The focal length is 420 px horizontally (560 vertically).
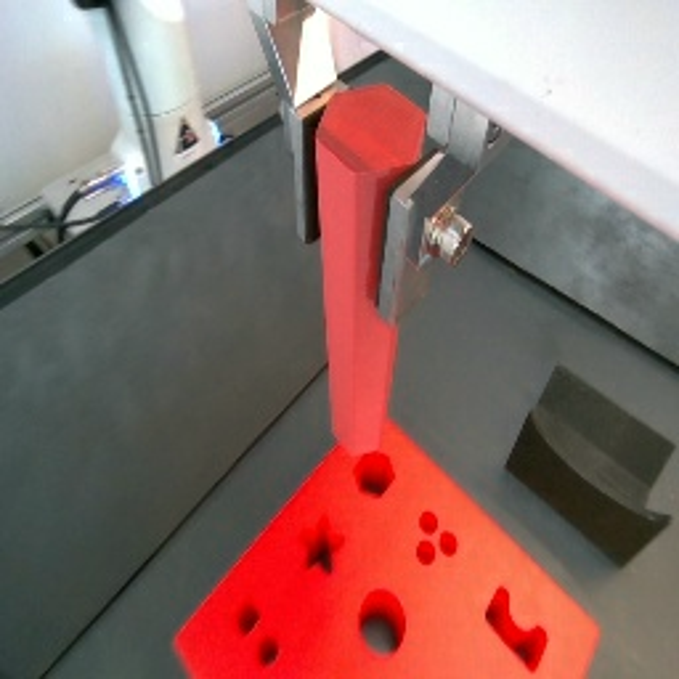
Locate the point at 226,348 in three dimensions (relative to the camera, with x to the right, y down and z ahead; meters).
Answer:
(-0.109, 0.005, 0.435)

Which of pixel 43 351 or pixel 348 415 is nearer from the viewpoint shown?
pixel 348 415

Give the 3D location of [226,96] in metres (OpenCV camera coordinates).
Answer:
(-0.232, -0.409, 0.916)

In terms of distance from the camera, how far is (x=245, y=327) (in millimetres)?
446

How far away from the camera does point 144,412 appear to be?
15.29 inches

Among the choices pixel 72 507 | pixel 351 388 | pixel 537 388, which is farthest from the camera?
pixel 537 388

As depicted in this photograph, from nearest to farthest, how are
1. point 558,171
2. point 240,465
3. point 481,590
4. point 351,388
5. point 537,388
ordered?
point 351,388
point 481,590
point 240,465
point 537,388
point 558,171

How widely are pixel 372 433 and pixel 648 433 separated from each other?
348 mm

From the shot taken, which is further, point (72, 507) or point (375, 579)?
point (72, 507)

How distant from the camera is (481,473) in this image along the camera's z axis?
432 mm

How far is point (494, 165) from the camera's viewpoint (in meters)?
0.604

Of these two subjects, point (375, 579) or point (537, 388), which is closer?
point (375, 579)

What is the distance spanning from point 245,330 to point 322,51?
335mm

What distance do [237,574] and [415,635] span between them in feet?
0.471

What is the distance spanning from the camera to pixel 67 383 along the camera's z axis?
355mm

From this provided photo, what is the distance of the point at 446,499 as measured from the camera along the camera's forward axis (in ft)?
1.197

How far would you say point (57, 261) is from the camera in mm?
360

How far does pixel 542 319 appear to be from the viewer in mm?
542

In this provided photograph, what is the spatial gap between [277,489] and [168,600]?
123 mm

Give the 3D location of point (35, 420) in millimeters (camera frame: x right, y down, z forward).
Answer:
(-245, 49, 341)

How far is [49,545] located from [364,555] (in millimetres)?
264

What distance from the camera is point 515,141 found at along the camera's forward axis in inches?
23.35

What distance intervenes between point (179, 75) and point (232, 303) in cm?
25.8
